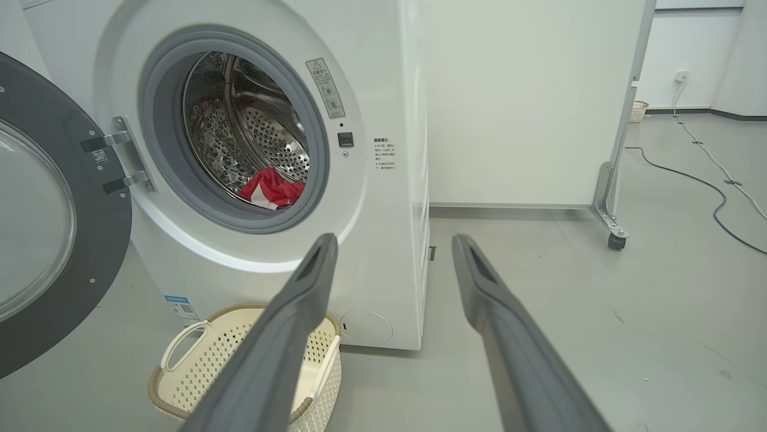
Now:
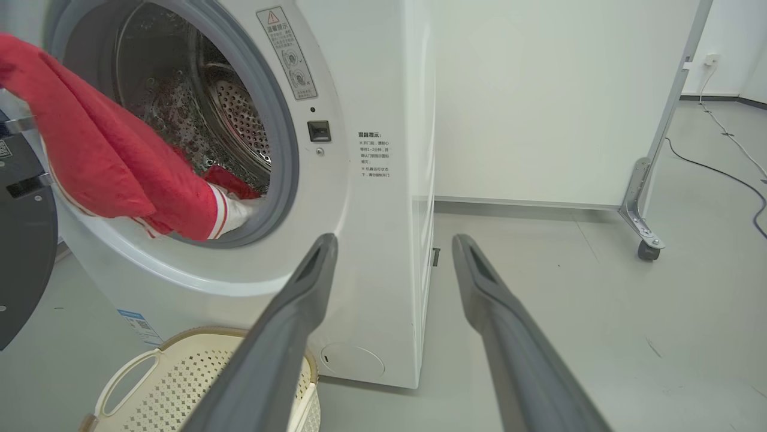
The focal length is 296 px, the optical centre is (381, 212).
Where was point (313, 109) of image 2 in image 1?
[341, 124]
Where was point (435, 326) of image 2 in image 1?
[433, 307]
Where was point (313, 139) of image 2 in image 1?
[340, 145]
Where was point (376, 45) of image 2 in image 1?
[385, 82]
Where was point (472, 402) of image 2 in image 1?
[466, 362]
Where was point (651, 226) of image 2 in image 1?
[618, 221]
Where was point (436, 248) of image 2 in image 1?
[432, 246]
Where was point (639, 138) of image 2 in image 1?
[601, 146]
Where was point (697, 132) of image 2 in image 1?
[668, 142]
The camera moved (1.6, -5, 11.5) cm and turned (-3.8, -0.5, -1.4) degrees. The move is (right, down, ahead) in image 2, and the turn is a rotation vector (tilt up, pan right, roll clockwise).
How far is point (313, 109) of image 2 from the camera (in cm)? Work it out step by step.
Same point in image 1: (341, 124)
Lens distortion: small
With the camera's turn undone = (341, 124) rotated by (3.8, 0.5, 1.4) degrees = (345, 101)
Parallax in x = 345 - 313 = 32 px
Pixels from centre = 345 - 381 = -36 px
Depth = (focal length · move right - pixels from centre · move ahead) / parallax = (296 · 1.6 - (-36) · 11.5) / 32 = (473.6 - (-414)) / 32 = 887.6 / 32 = 27.7 cm
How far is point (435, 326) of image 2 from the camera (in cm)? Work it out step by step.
Same point in image 1: (433, 307)
Lens distortion: small
With the camera's turn undone = (433, 307) rotated by (3.8, 0.5, 1.4) degrees = (433, 287)
Parallax in y = 287 - 326 = -39 px
Pixels from centre = 287 - 212 = 75 px
Depth = (focal length · move down - pixels from centre · move ahead) / parallax = (296 · (-5) - 75 · 11.5) / (-39) = (-1480 - 862.5) / (-39) = -2342.5 / (-39) = 60.1 cm
